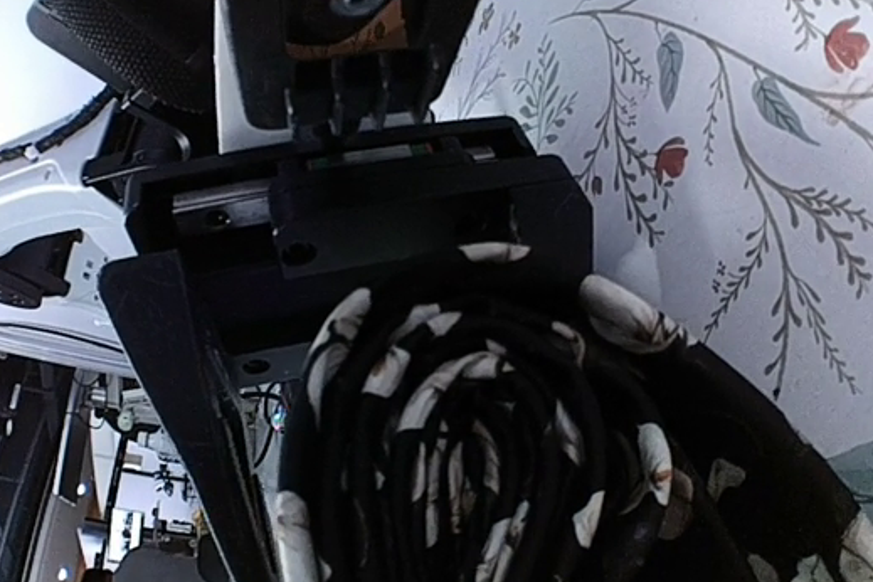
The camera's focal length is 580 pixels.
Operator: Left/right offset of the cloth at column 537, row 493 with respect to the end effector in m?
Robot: Compared with the fingertips, the cloth at column 537, row 493 sits off to the side by 0.012 metres right.
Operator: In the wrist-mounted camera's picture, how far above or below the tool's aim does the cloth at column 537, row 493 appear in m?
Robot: In the gripper frame, the vertical correction needed to align with the cloth at column 537, row 493 is 0.029 metres up.
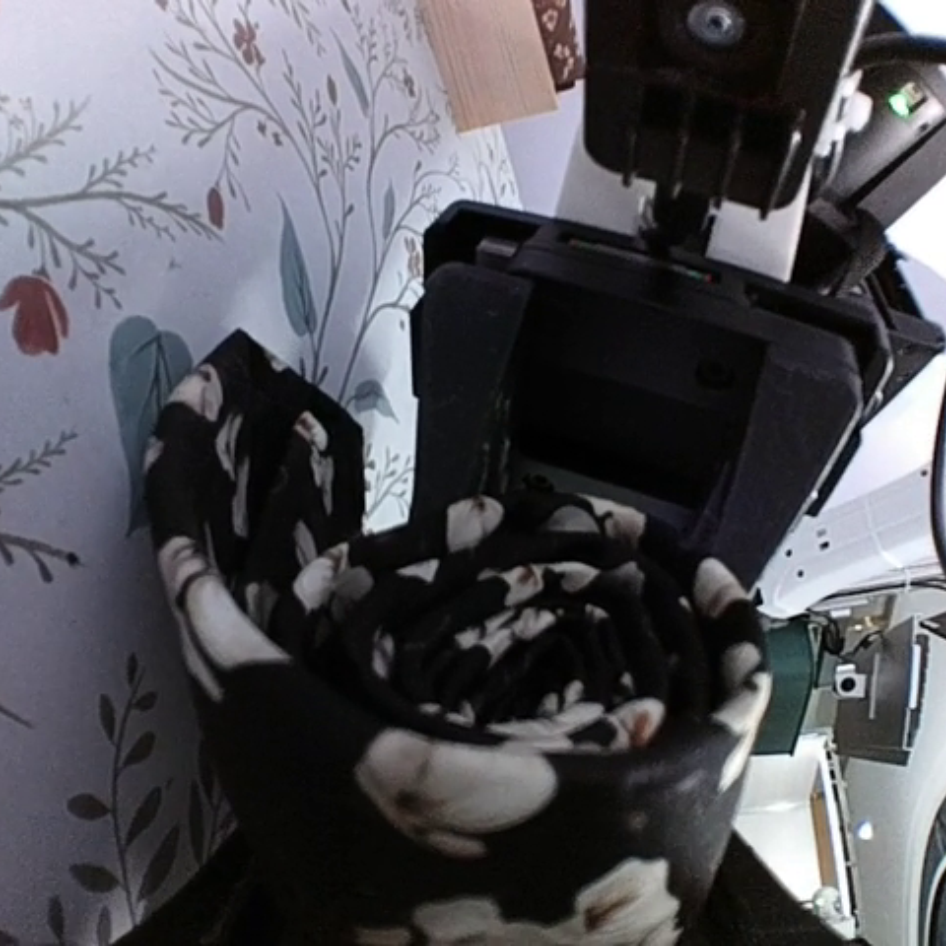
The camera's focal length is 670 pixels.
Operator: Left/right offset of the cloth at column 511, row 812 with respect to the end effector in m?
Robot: Compared with the fingertips, the cloth at column 511, row 812 sits off to the side by 0.002 metres right.
